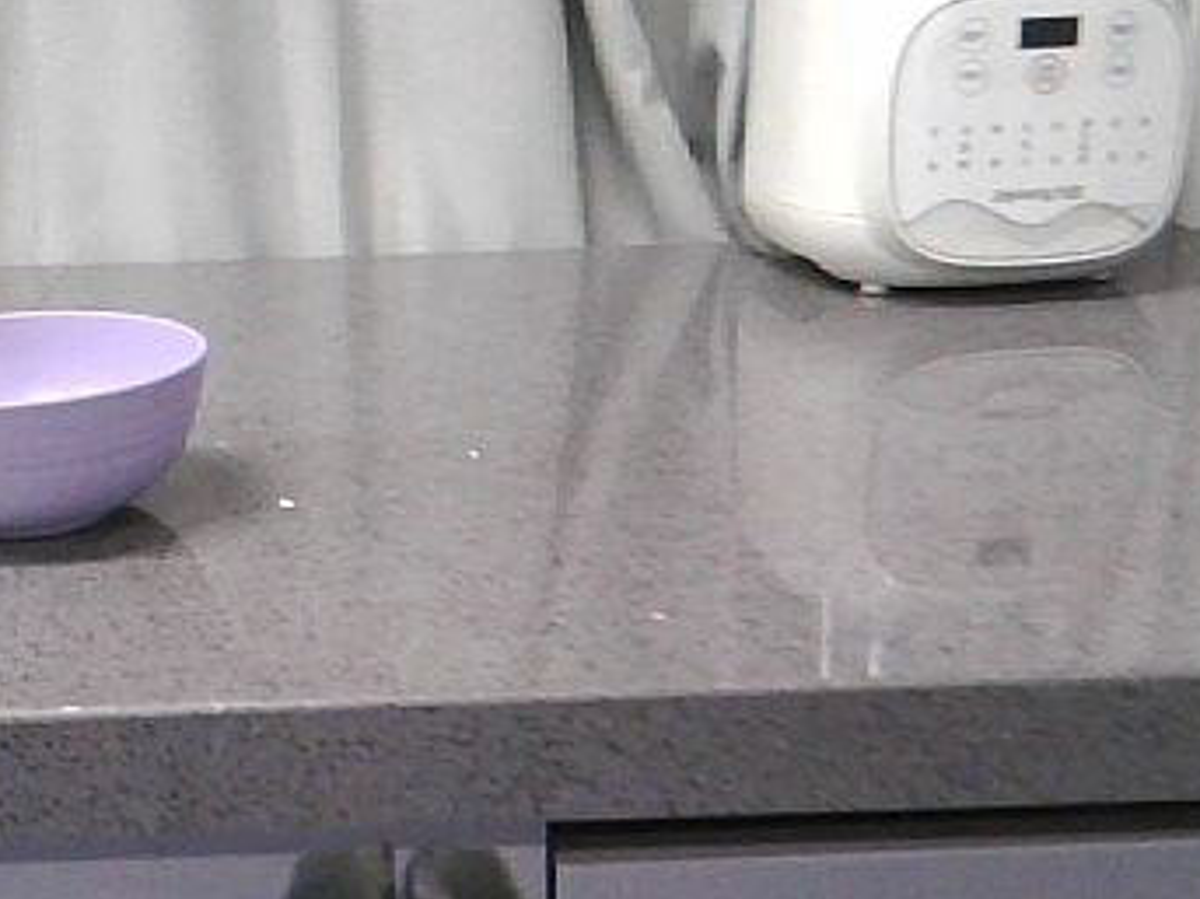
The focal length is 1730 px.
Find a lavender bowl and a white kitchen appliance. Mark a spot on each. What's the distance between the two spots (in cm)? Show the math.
Lavender bowl: at (5, 425), depth: about 55.0 cm
White kitchen appliance: at (970, 57), depth: about 82.9 cm
Offset in the image plane: about 44.0 cm
Depth offset = 82.9 - 55.0 = 27.9 cm
Straight-line distance = sqrt(offset in the image plane^2 + depth offset^2) = sqrt(44.0^2 + 27.9^2) = 52.1 cm
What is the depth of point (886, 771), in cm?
48.3
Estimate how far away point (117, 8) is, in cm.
102.3
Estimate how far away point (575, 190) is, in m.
1.04
